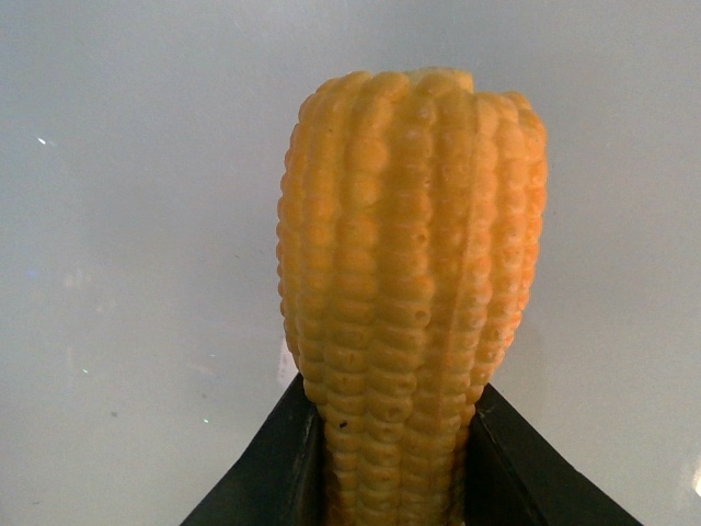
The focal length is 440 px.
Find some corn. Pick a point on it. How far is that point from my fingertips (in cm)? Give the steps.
Where the fingertips would meet: pixel (384, 366), depth ≈ 10.0 cm
Corn: pixel (411, 275), depth ≈ 6.5 cm
Forward = object depth - fingertip depth = 6.5 - 10.0 = -3.5 cm
Right of the fingertips ≈ 0.1 cm
Down from the fingertips ≈ -2.1 cm
Straight-line distance = √(forward² + right² + down²) = √((-3.5)² + 0.1² + (-2.1)²) = 4.1 cm
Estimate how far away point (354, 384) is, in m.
0.07
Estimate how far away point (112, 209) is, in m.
0.19
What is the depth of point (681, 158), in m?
0.16
